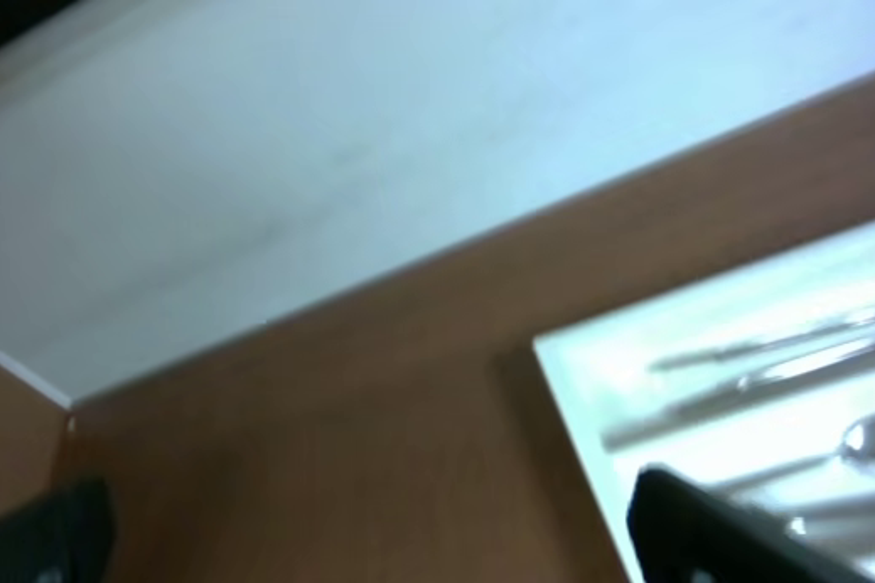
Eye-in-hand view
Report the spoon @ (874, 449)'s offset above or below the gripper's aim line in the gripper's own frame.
down: 17.9 cm

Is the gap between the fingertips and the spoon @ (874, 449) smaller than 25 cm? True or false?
false

